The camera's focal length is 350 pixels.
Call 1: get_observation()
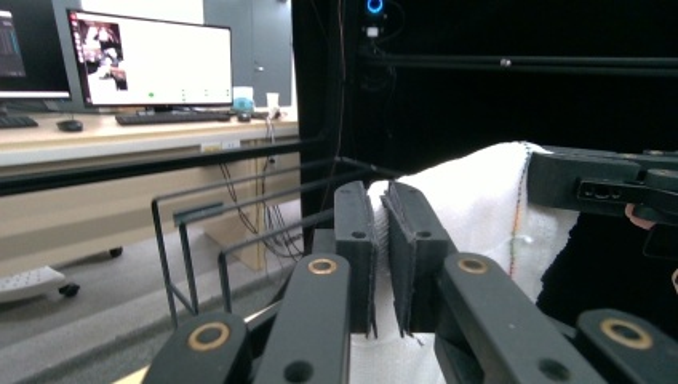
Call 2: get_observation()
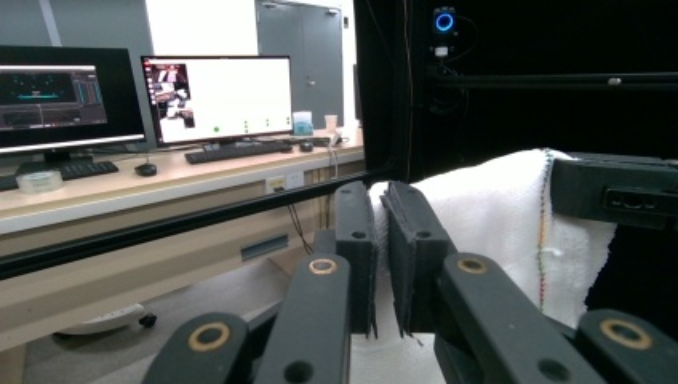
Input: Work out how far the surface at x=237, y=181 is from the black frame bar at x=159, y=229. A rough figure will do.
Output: Estimated: 0.45 m.
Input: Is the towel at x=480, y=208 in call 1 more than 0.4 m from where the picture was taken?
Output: nope
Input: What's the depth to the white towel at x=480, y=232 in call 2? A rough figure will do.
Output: About 0.15 m from the camera.
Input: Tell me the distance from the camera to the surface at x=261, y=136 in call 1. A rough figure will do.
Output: Close to 1.53 m.
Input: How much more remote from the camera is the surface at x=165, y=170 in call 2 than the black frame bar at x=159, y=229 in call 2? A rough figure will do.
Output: Roughly 0.41 m farther from the camera.
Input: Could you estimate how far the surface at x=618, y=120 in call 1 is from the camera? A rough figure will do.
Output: 0.88 m or so.
